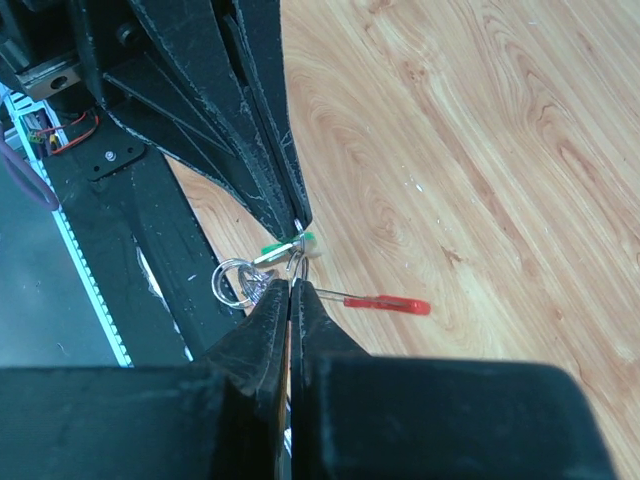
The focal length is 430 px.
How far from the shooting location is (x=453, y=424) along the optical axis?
0.105 feet

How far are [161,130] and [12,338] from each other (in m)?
0.384

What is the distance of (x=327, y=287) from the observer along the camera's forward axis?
1.381 feet

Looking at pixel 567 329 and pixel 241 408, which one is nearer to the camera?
pixel 241 408

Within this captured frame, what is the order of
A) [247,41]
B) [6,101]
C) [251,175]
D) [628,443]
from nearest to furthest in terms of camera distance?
1. [247,41]
2. [251,175]
3. [628,443]
4. [6,101]

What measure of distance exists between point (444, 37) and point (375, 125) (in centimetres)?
12.4

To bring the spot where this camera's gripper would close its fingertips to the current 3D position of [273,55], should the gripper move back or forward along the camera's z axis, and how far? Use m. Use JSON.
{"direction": "back", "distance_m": 0.030}

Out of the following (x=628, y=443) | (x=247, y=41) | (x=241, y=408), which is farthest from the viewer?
(x=628, y=443)

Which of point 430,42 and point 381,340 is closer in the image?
point 381,340

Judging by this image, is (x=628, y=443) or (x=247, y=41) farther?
(x=628, y=443)

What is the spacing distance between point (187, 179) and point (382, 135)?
206 mm

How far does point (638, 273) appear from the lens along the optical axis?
42.6 centimetres

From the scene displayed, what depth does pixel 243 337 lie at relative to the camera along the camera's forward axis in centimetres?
9.1

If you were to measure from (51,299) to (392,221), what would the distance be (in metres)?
0.351

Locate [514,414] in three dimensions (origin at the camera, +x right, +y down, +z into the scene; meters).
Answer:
(0.014, 0.013, 0.033)

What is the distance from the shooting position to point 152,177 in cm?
43.4

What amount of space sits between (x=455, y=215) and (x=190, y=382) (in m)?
0.426

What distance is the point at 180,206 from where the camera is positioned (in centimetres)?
43.1

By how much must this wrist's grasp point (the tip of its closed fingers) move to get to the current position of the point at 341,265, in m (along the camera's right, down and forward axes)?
(0.037, 0.008, 0.276)

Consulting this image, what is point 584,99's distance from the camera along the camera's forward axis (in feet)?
1.485

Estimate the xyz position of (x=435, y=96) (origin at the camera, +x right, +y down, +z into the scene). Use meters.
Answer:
(0.118, -0.149, 0.452)

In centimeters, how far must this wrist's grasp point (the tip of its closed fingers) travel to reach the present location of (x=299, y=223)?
2.5

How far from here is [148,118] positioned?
15.0 centimetres

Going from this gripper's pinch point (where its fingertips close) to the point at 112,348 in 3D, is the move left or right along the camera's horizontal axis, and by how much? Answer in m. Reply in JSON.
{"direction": "left", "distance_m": 0.187}

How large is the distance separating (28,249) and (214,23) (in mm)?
424

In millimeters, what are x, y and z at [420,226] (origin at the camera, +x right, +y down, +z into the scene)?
(98, -13, 431)

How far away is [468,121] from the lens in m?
0.448
